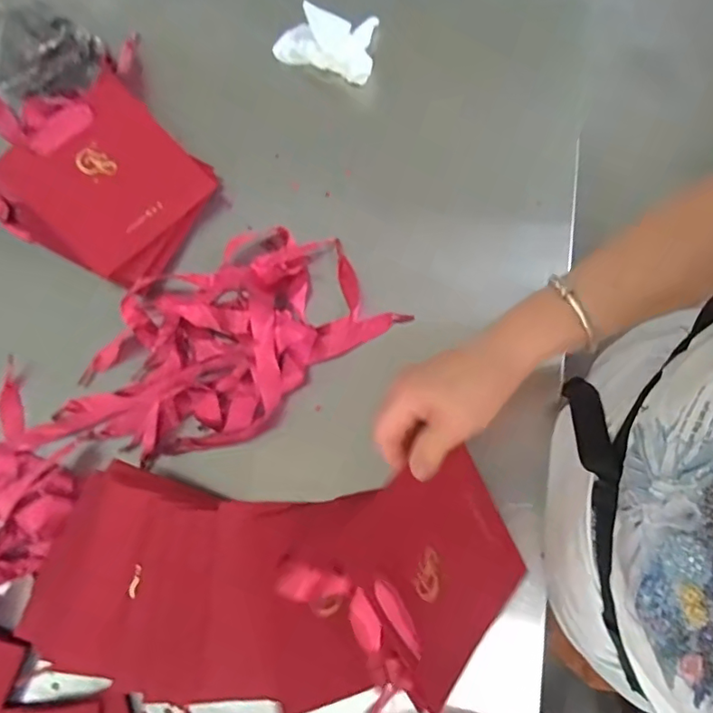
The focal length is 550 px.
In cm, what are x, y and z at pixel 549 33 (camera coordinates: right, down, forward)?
(60.1, -98.5, 164.0)

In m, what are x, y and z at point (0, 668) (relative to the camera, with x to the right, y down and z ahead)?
(-0.296, 0.266, 0.502)

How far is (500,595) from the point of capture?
398 mm

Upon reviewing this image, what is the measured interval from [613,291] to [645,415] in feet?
0.278

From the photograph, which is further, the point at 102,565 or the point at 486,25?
the point at 486,25

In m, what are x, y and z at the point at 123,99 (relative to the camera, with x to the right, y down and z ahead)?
(-0.221, -0.250, 0.583)

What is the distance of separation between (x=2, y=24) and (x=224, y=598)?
627 millimetres

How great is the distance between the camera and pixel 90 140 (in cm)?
57.0

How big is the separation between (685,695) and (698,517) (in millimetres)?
86

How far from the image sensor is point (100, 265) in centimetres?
56.2

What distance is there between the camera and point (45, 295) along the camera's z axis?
890 mm

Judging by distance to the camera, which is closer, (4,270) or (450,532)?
(450,532)

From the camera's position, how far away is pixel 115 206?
0.571m

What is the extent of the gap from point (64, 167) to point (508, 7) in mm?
1583

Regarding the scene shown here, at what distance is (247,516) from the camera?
44.4cm

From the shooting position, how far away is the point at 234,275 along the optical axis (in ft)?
1.802

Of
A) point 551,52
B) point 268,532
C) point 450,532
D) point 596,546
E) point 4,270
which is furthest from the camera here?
point 551,52

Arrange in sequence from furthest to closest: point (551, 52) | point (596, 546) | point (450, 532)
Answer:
point (551, 52), point (450, 532), point (596, 546)

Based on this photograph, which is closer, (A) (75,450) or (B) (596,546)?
(B) (596,546)

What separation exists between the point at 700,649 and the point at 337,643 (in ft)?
0.841

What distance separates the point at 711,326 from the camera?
354mm

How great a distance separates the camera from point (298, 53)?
59.5 cm

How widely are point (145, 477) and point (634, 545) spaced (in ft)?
1.256
